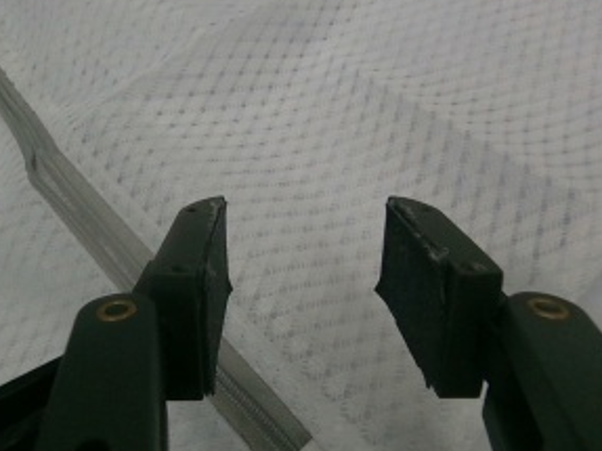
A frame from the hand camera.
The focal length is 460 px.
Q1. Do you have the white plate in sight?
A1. nope

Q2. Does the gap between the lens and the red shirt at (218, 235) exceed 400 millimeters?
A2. not in view

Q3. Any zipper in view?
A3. yep

